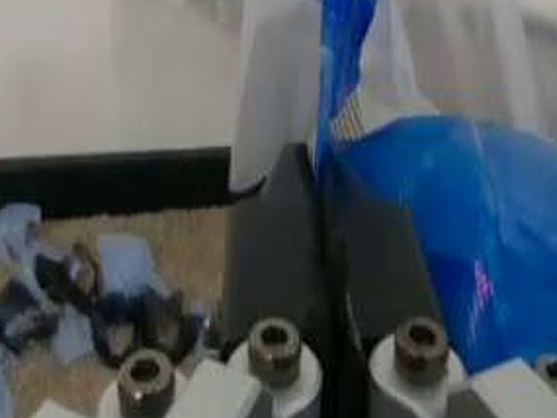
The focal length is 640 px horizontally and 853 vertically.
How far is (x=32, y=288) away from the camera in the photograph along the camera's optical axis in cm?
52.7

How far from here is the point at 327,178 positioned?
12.6 cm

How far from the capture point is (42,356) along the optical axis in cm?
49.8

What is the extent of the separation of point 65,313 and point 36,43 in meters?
0.166

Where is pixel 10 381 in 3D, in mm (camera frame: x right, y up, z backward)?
(-204, -99, -480)

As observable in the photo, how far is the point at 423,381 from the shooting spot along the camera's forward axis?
0.281ft

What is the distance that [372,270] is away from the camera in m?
0.102

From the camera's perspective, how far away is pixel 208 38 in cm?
54.7

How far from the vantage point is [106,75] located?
534 mm

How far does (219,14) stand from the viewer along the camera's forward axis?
0.540 meters

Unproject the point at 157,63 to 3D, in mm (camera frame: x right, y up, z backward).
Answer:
(-104, 95, -545)

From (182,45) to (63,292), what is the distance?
186mm

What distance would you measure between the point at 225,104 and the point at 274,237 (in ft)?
1.584

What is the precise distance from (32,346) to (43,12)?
0.198m

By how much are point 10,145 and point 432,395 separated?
1.706 feet

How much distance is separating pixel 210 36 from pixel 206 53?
13mm

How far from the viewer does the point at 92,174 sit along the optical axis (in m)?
0.576

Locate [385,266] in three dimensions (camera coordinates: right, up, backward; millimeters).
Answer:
(17, -7, -103)
